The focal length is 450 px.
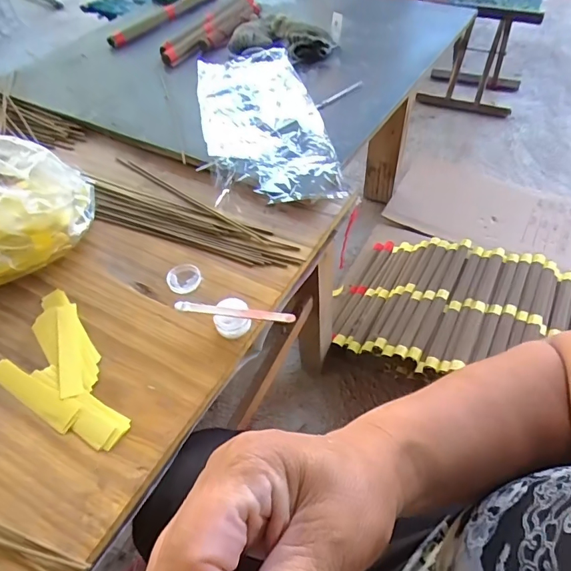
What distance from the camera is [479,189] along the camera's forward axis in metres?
1.18

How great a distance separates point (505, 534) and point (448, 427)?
49mm

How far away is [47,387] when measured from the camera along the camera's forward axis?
430 mm

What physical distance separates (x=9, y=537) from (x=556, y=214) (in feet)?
4.06

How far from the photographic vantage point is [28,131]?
732 millimetres

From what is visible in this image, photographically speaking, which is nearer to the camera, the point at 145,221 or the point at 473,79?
the point at 145,221

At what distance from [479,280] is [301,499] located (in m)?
0.81

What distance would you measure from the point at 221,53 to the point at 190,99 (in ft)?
0.56

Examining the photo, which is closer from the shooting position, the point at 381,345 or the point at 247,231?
the point at 247,231

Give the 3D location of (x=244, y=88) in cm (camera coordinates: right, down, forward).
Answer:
(-6.6, -31.9, 72.8)

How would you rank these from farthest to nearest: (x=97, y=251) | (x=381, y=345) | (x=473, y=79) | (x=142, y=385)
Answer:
(x=473, y=79) > (x=381, y=345) > (x=97, y=251) > (x=142, y=385)

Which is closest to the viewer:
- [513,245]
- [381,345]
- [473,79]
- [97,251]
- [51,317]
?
[51,317]

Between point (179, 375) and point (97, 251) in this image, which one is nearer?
point (179, 375)

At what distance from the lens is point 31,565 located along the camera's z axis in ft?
1.10

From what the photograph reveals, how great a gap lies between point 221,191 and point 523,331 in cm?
55.4

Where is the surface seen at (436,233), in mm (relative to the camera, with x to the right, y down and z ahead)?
(379, -131, 1129)

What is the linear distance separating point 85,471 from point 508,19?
62.35 inches

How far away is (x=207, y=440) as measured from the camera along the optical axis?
44.1 centimetres

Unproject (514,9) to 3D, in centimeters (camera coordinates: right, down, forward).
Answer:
(68.1, -82.0, 133.8)

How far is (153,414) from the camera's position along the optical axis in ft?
1.36

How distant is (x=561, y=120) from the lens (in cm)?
138.0

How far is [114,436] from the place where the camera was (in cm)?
39.9

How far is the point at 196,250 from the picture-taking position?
545 mm
